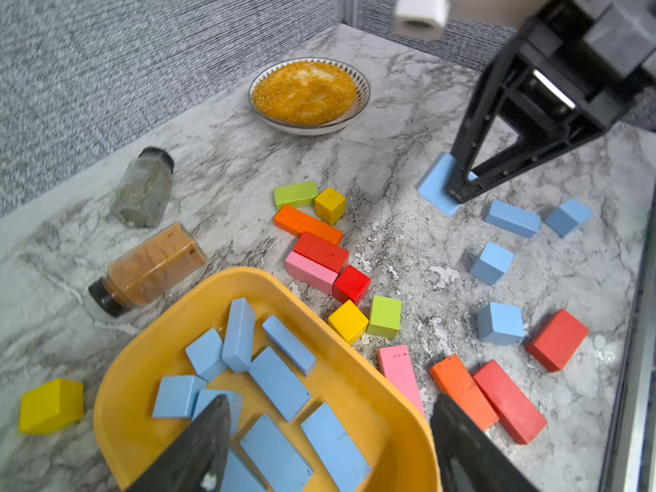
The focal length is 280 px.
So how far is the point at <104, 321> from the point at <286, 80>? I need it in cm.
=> approx 37.4 centimeters
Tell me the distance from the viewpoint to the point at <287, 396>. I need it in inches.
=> Somewhere near 9.5 inches.
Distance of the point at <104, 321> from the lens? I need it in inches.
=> I'd say 11.5 inches.
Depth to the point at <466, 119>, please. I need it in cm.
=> Approximately 17.1 centimeters.
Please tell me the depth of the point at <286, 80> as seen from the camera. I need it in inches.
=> I'd say 16.2 inches.
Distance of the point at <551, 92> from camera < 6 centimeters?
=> Nope
